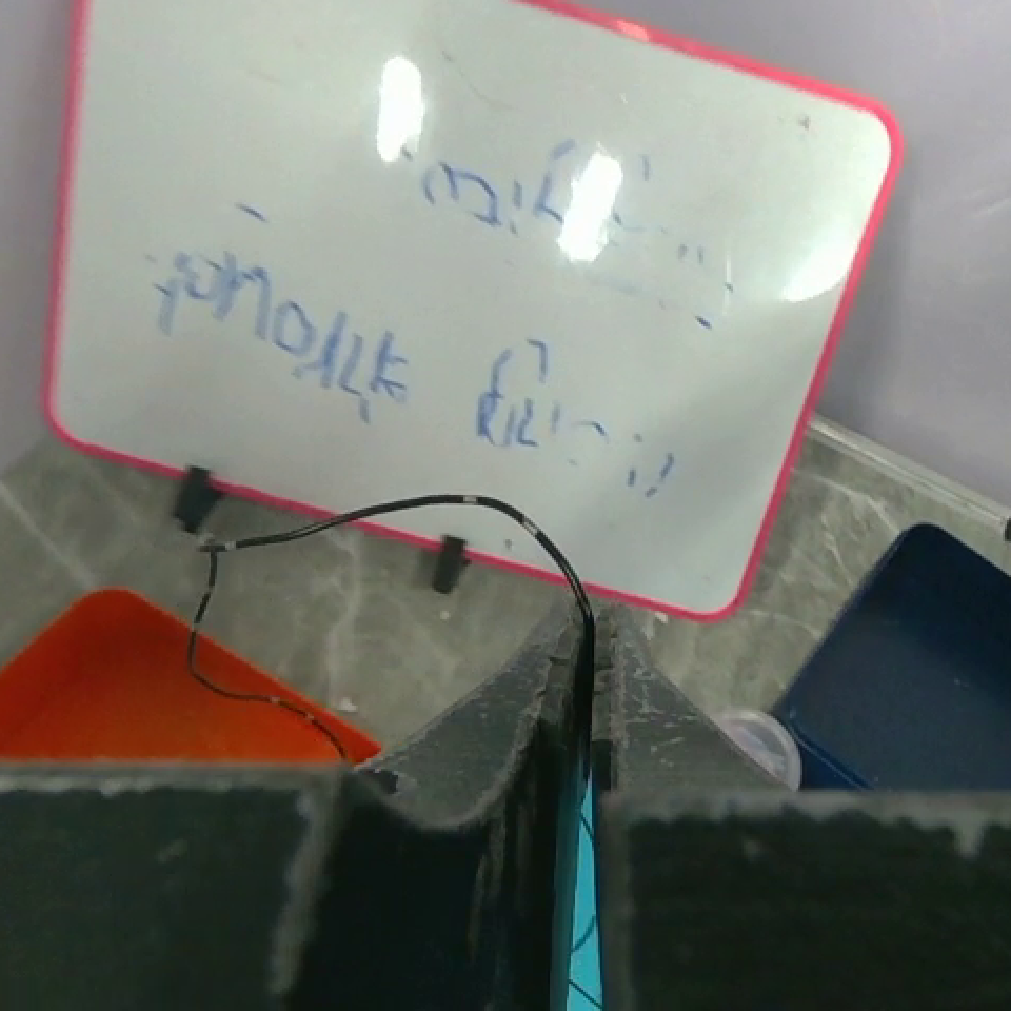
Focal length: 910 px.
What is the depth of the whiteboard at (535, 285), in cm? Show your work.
Physical size ~ 41.5 cm
Edges: (67, 154), (823, 366)
Apparent size = sqrt((823 - 67)**2 + (366 - 154)**2) = 785 px
Depth = focal length * physical size / apparent size = 910 * 41.5 / 785 = 48.1 cm
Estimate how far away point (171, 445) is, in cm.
51.9
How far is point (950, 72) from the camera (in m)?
0.517
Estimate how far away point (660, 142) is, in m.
0.462
